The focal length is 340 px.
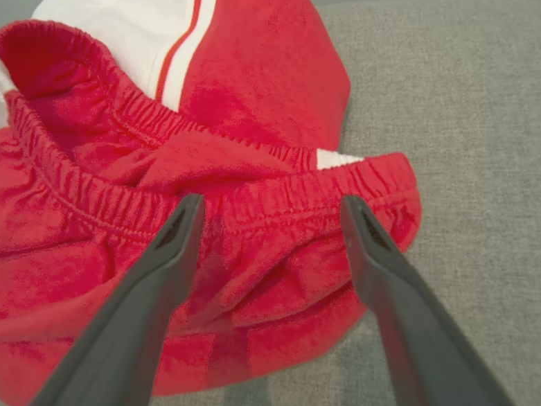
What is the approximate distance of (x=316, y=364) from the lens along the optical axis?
0.13 metres

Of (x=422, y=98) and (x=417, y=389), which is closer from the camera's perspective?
(x=417, y=389)

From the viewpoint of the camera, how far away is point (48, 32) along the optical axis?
134 mm

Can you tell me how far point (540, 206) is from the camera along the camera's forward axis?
0.425ft

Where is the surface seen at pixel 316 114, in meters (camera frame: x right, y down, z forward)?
(0.019, -0.037, 0.140)

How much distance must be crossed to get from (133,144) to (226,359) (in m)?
0.09

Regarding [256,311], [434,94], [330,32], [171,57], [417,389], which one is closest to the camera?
[417,389]

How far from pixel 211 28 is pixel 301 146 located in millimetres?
73

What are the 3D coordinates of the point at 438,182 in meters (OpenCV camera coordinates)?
(0.071, -0.009, 0.144)

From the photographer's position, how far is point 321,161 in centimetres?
12.5

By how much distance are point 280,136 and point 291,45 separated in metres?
0.05

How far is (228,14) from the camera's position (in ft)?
0.50

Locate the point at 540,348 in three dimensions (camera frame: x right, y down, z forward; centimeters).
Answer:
(8.9, 4.8, 11.2)

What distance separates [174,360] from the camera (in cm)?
11.8

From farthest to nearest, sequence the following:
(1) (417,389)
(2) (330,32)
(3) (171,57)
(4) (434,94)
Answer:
(2) (330,32) → (4) (434,94) → (3) (171,57) → (1) (417,389)

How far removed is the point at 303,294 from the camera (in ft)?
0.36

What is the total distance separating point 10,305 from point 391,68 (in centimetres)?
20.4

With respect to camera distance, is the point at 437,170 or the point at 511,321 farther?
the point at 437,170

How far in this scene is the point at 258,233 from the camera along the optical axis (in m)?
0.10

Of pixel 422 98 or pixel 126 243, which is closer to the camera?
pixel 126 243

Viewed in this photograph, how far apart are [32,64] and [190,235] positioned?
0.376 feet

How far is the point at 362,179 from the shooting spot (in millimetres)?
112
